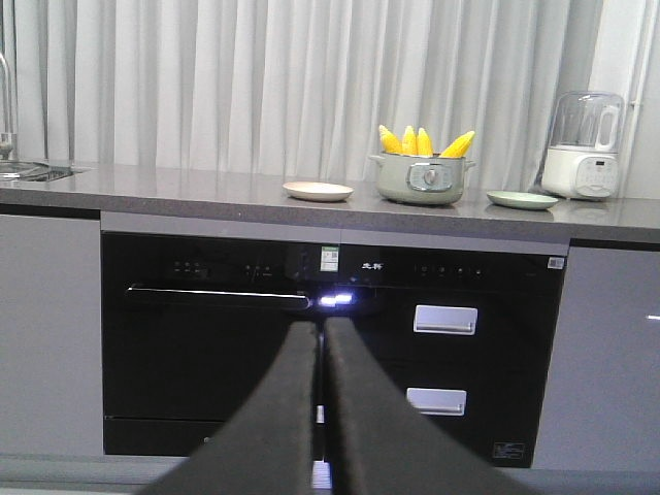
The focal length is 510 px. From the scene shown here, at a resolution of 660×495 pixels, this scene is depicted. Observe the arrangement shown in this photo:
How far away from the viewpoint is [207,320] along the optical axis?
50.14 inches

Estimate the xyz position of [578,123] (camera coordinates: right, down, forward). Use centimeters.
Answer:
(86.3, -34.8, 172.9)

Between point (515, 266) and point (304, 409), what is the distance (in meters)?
1.32

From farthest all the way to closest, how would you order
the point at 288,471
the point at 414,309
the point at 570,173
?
the point at 570,173
the point at 414,309
the point at 288,471

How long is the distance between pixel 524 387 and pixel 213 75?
136.2 centimetres

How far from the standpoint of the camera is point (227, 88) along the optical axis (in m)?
1.78

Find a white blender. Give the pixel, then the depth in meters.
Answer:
(585, 144), 1.726 meters

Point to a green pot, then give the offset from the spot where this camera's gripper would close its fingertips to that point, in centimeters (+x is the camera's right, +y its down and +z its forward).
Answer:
(422, 183), offset (26.3, -14.3, 119.6)

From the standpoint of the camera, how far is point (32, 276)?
1.22m

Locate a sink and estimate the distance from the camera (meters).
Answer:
(31, 170), 1.478 meters

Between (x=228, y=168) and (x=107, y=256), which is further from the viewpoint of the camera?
(x=228, y=168)

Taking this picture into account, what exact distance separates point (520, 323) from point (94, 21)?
161.6cm

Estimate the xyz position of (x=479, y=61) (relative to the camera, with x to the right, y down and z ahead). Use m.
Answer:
(0.550, -0.573, 1.783)

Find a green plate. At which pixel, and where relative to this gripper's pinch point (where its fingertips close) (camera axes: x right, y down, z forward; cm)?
(523,201), offset (55.7, -9.9, 129.1)

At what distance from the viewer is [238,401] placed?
133.0 cm

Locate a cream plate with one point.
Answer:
[318,190]

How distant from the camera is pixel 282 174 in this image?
1.84 meters

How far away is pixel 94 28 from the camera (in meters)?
1.72

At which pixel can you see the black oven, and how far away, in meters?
[207,352], 1.292 meters

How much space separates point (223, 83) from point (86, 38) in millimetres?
466

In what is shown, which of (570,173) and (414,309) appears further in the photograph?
(570,173)

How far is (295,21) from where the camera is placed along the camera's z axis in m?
1.72

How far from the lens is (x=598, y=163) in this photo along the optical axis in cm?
166.1
